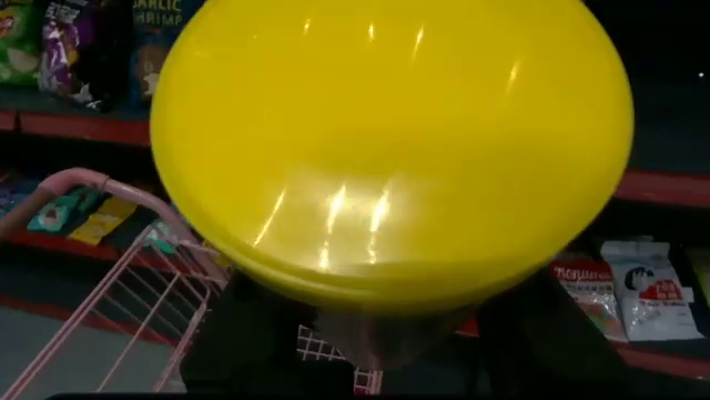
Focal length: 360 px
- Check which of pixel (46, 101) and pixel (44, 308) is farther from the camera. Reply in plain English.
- It would be pixel (44, 308).
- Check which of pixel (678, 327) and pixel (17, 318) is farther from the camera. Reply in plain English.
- It would be pixel (17, 318).
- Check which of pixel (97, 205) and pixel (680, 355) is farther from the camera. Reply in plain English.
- It would be pixel (97, 205).
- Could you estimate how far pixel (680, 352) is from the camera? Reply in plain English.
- 28.1 inches or so.
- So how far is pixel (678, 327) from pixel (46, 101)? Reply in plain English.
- That's roughly 56.5 inches.
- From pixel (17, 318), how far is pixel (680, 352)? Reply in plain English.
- Approximately 86.0 inches.
